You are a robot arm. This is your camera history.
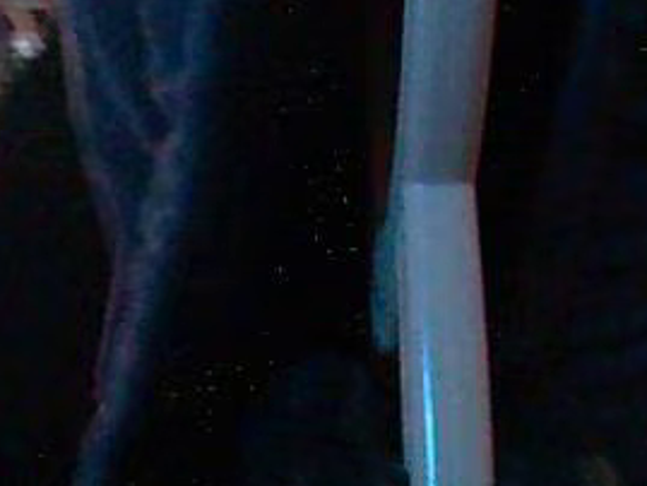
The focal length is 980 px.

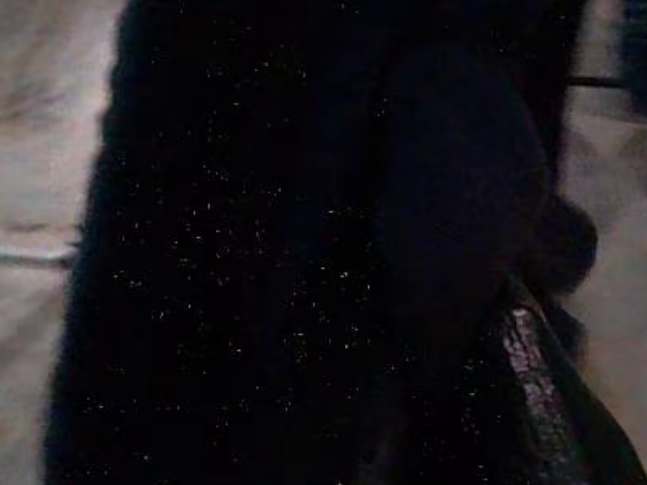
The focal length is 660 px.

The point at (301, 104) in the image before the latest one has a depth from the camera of 9.5 cm.
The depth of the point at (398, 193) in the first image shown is 8.5 cm.
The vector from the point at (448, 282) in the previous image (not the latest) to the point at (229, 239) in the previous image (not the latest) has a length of 2.5 cm.
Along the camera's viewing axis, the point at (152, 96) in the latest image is 7.2 cm out.
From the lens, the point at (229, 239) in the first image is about 9.5 cm away.
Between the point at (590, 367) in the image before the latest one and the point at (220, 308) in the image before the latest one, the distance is 4.6 cm.
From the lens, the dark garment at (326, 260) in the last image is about 7.1 cm away.
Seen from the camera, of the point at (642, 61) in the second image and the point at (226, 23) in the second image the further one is the point at (642, 61) in the second image.
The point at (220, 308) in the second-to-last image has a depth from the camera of 9.5 cm.
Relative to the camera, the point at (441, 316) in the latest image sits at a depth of 6.4 cm.
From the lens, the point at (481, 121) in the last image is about 6.8 cm away.
